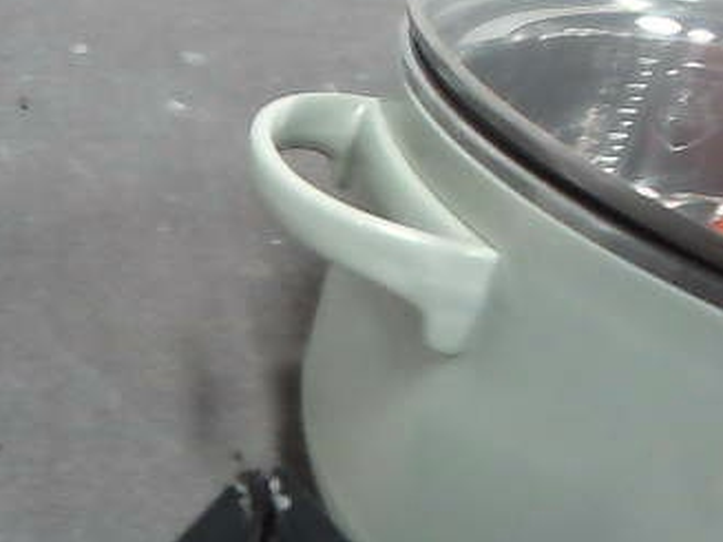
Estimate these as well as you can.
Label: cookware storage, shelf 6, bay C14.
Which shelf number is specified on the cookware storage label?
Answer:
The label specifies shelf 6.
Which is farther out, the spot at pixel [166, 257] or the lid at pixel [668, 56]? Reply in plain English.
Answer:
The spot at pixel [166, 257], by depth.
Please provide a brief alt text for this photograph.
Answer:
Pale green pot with a looped side handle
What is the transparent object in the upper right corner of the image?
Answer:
A glass lid
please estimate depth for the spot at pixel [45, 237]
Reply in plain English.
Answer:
The depth is 38.9 centimeters.
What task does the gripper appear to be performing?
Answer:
Possibly approaching a pot; the exact task is unclear
